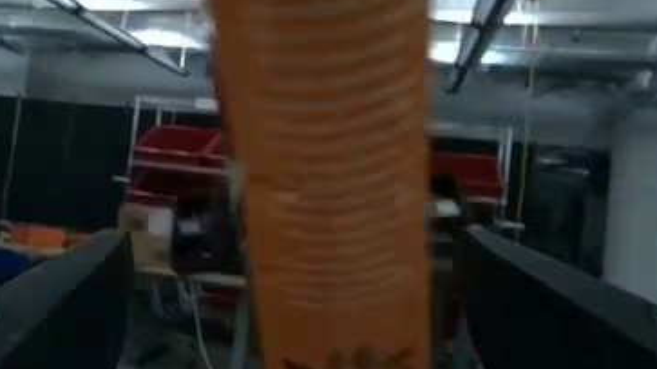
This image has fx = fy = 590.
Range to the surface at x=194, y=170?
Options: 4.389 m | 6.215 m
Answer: 4.389 m
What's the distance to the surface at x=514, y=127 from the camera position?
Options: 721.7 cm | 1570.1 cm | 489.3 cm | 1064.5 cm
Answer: 489.3 cm
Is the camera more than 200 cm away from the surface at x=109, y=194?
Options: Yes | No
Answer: Yes
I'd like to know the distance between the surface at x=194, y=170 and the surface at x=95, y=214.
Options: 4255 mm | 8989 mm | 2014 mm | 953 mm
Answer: 953 mm
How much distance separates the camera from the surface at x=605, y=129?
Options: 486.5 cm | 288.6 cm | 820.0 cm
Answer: 486.5 cm
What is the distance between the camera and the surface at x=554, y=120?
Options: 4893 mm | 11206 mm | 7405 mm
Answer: 4893 mm
